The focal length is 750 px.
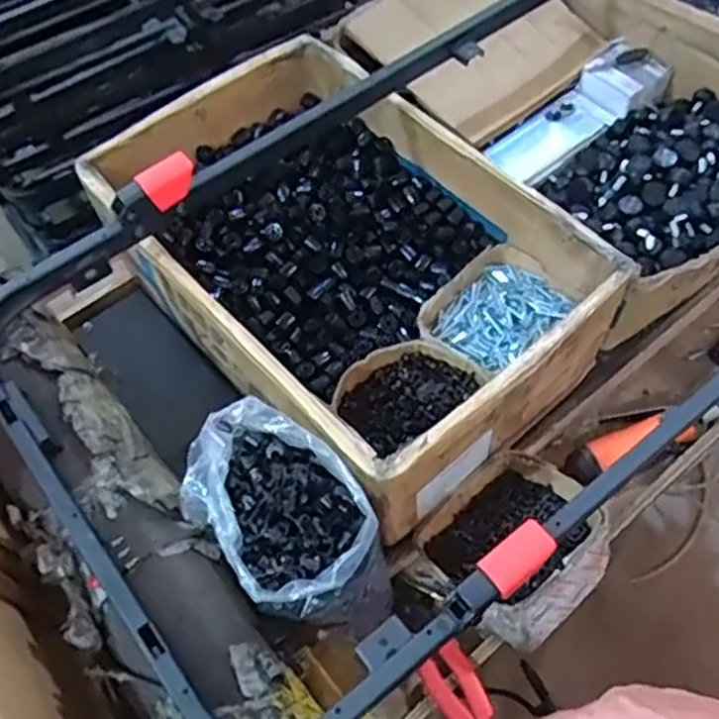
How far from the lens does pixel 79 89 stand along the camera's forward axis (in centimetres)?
152.5

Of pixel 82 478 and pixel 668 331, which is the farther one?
pixel 668 331

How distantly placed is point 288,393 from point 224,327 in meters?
0.101

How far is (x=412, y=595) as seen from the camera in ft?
2.605

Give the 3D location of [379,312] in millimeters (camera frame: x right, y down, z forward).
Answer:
(24, -55, 884)

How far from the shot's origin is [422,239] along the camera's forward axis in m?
0.905

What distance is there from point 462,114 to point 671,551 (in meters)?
0.948

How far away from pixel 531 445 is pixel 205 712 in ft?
1.524

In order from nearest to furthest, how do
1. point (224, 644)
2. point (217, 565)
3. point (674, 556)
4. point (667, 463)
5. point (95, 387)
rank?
point (224, 644)
point (217, 565)
point (95, 387)
point (667, 463)
point (674, 556)

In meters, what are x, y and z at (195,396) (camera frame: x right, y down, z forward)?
(-0.206, 0.047, 0.947)

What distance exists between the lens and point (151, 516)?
620 mm

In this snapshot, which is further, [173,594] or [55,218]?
[55,218]

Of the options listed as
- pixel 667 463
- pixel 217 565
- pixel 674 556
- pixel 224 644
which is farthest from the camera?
pixel 674 556

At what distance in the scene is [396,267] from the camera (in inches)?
35.83

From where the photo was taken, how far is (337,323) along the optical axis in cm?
87.0

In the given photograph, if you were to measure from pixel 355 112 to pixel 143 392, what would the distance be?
0.447 m

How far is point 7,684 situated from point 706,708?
453 millimetres

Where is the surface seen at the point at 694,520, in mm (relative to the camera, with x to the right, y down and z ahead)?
(634, 304, 1425)

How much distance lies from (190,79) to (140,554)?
1.341 m

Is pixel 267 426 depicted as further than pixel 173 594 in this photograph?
Yes

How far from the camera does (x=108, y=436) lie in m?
0.656

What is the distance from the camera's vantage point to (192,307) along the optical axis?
77.6cm

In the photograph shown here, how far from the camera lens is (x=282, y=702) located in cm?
54.6
